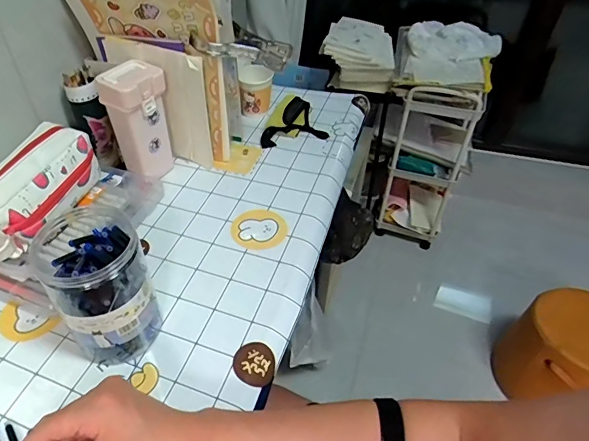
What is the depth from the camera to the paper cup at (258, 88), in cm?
81.4
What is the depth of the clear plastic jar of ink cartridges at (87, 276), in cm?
45.8
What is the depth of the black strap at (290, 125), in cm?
76.3
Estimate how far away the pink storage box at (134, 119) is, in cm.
65.8
